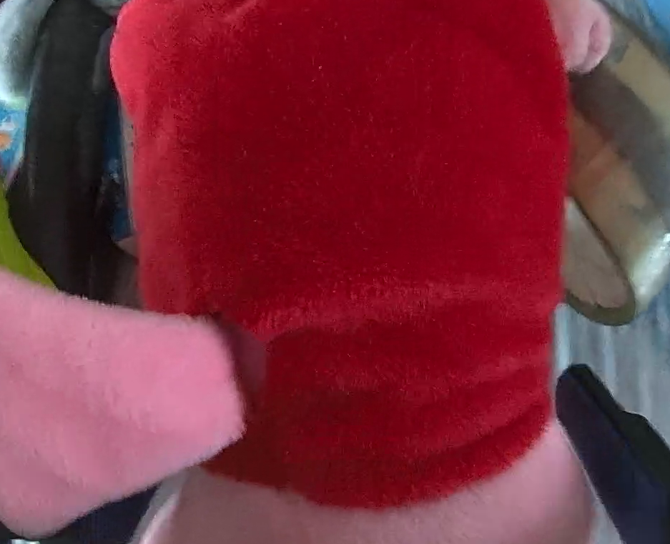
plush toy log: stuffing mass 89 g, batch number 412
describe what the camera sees A close-up of a pink plush toy in a red fuzzy garment, with dark gripper fingers at the edge and blurry clutter behind it.
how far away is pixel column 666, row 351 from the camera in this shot 126mm
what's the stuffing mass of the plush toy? The stuffing mass is 89 g.
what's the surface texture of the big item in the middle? soft, short fuzzy pile
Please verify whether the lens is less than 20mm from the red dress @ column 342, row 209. no
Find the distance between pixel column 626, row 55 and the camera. 80mm
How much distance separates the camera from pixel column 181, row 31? 64mm
